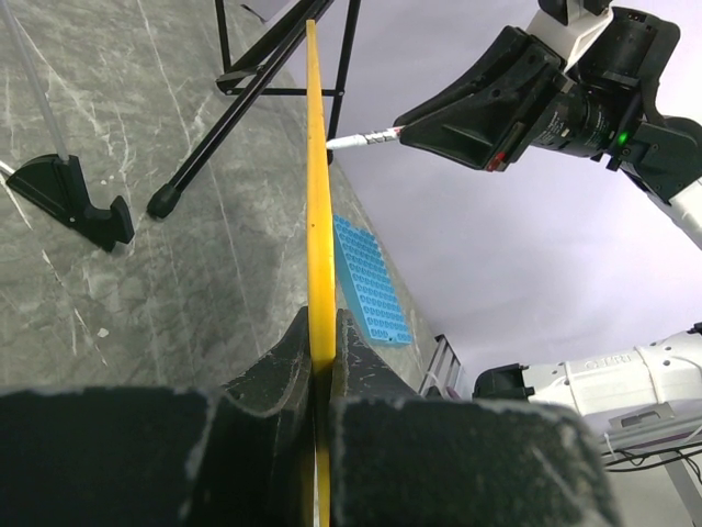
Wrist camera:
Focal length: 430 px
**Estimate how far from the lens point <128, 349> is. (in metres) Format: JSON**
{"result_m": 0.277}

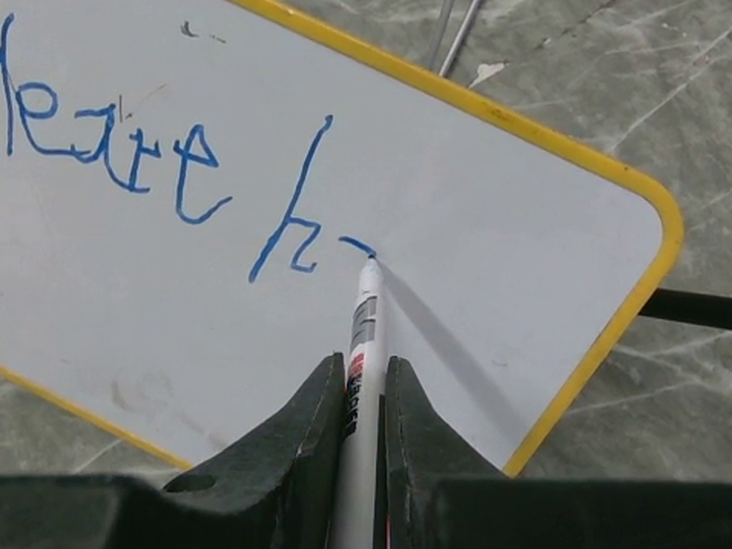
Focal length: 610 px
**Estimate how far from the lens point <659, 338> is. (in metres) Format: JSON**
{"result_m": 0.331}

